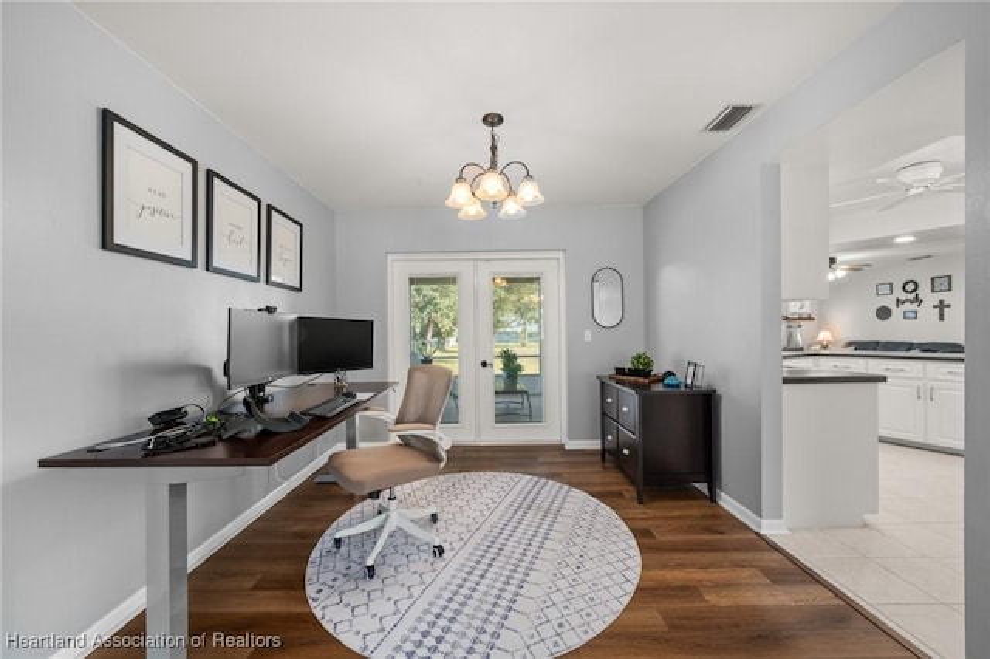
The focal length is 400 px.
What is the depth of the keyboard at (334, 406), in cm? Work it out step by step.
Edges: (309, 416), (357, 394)
Physical size ≈ 29.6 cm
Apparent size = sqrt((357 - 309)^2 + (416 - 394)^2) = 53 px
Depth = focal length * physical size / apparent size = 400 * 29.6 / 53 = 223.4 cm
